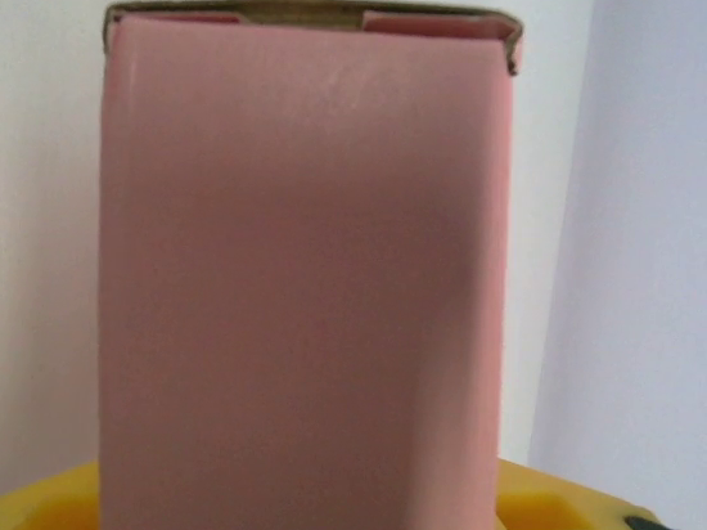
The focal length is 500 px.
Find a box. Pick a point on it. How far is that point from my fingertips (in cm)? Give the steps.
Where the fingertips would meet: pixel (303, 459), depth: about 9.4 cm
Box: pixel (305, 149), depth: about 5.0 cm
Forward = object depth - fingertip depth = 5.0 - 9.4 = -4.4 cm
Right of the fingertips: about 0.0 cm
Down from the fingertips: about -4.8 cm
Straight-line distance = sqrt(forward^2 + right^2 + down^2) = sqrt((-4.4)^2 + 0.0^2 + (-4.8)^2) = 6.5 cm
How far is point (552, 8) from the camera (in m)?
0.339
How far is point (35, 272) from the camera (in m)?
0.117
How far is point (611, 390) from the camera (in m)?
0.452
